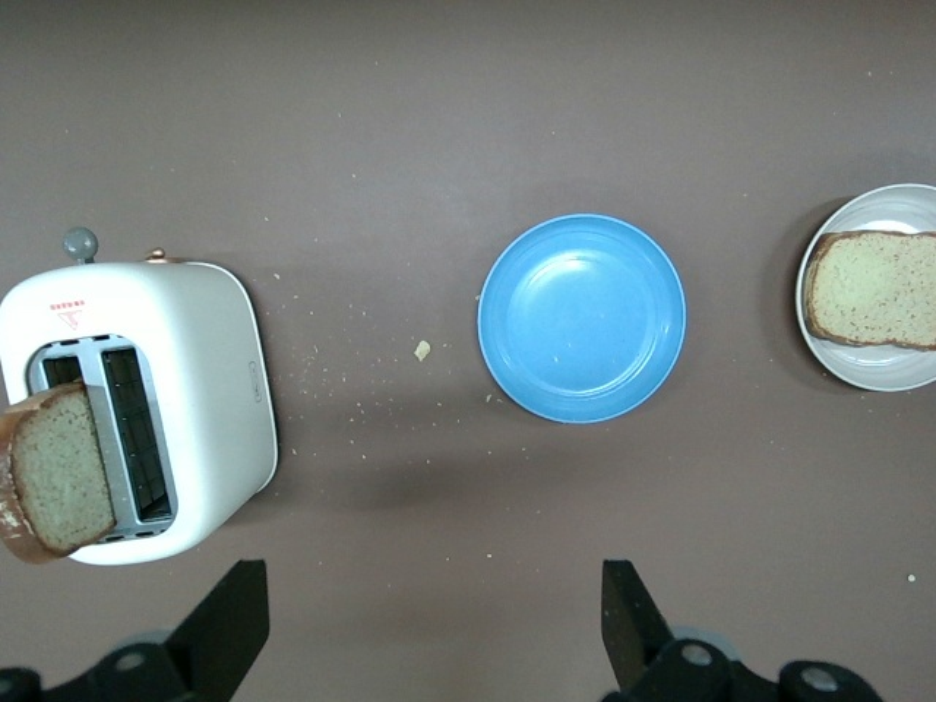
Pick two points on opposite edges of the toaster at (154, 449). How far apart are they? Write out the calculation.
Actual span ≈ 21.4 cm
Edge pixels: (107, 262), (180, 551)
Span in the image = √((180 - 107)² + (551 - 262)²) = 298 px
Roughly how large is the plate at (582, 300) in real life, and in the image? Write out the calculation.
Actual span ≈ 19.9 cm
Edge pixels: (582, 214), (582, 421)
Span in the image = 421 - 214 = 207 px
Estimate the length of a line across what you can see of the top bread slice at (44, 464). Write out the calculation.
Actual span ≈ 10.5 cm
Edge pixels: (29, 396), (64, 554)
Span in the image = √((64 - 29)² + (554 - 396)²) = 162 px
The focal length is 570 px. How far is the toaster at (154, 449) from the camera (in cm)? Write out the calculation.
Depth = focal length · actual span / span in the image = 570 · 21.4 / 298 = 40.9 cm
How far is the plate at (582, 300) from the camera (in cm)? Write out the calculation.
Depth = focal length · actual span / span in the image = 570 · 19.9 / 207 = 54.8 cm
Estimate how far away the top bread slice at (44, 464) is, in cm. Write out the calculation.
Depth = focal length · actual span / span in the image = 570 · 10.5 / 162 = 36.9 cm
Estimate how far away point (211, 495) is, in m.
0.42
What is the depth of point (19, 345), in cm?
39.0
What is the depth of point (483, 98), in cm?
53.1
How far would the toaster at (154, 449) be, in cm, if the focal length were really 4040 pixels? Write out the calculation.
Depth = focal length · actual span / span in the image = 4040 · 21.4 / 298 = 290.1 cm
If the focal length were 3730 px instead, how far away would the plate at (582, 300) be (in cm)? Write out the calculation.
Depth = focal length · actual span / span in the image = 3730 · 19.9 / 207 = 358.6 cm
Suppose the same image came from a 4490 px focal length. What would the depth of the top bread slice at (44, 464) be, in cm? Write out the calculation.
Depth = focal length · actual span / span in the image = 4490 · 10.5 / 162 = 291.0 cm
